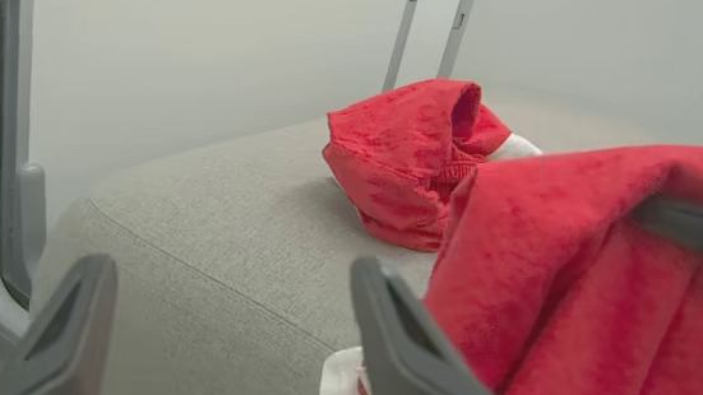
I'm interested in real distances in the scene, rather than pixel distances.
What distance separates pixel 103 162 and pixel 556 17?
1.011 metres

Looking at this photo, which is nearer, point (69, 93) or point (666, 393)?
point (666, 393)

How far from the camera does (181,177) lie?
1.747 ft

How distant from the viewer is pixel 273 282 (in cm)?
42.5

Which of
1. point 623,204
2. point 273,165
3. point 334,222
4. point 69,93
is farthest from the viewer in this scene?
point 69,93

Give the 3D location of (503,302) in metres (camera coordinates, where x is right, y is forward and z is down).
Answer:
(0.050, 0.214, 0.035)

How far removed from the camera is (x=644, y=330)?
21.6cm

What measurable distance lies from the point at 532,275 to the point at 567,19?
131.5cm

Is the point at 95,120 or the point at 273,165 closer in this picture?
the point at 273,165

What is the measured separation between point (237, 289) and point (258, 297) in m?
0.017

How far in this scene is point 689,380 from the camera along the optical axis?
21.4 cm

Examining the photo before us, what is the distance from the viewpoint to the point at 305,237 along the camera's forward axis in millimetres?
468

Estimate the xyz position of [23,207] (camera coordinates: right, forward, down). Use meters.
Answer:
(-0.422, 0.752, 0.011)

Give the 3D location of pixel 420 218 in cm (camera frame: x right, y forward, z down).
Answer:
(4.8, 45.1, 1.5)

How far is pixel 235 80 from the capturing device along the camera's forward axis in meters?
1.067

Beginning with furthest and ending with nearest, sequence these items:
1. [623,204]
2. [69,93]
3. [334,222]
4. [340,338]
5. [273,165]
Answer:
[69,93], [273,165], [334,222], [340,338], [623,204]

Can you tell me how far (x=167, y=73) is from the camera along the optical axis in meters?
0.914

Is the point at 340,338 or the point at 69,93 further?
the point at 69,93

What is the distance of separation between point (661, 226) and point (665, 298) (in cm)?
2.4

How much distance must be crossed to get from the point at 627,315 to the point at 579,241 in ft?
0.109

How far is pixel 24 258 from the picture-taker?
766 mm

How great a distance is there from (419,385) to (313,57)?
1235 millimetres

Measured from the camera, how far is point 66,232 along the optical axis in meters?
0.502
